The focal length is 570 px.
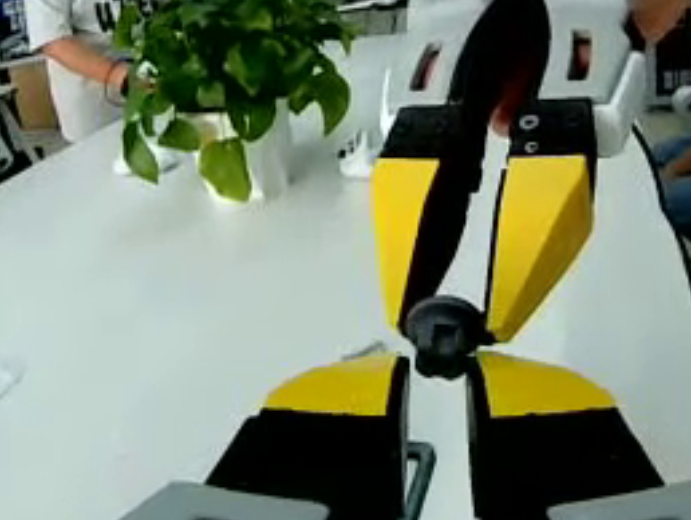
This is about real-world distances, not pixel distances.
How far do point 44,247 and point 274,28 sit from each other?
449 millimetres

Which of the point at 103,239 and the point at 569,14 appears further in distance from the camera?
the point at 103,239

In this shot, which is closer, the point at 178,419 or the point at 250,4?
the point at 178,419

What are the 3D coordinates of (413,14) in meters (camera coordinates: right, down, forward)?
(0.025, -0.093, 0.199)

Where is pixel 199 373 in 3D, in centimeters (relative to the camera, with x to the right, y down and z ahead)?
(-12.3, 10.0, 46.3)

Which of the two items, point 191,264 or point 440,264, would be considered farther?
point 191,264

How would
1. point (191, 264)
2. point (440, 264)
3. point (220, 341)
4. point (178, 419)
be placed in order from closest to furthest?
point (440, 264), point (178, 419), point (220, 341), point (191, 264)

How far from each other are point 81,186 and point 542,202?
0.957 m

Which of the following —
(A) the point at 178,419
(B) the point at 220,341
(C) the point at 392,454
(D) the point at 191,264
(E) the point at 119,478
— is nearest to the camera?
(C) the point at 392,454

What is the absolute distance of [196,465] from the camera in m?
0.374

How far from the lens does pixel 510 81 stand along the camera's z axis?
0.196 meters

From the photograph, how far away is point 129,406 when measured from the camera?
0.435 meters

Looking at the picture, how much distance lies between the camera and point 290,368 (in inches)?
17.79

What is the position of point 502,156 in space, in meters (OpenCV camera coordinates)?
(0.208, -0.135, 0.725)

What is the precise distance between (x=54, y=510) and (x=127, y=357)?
0.181m

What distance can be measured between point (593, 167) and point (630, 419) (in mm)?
260

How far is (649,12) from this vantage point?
0.201 meters

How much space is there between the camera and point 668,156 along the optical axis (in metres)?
1.135

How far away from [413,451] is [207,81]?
0.500 m

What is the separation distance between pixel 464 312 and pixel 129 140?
656 mm

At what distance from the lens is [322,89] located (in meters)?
0.716

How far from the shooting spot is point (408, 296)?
14.5 cm

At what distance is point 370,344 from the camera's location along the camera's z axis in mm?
459
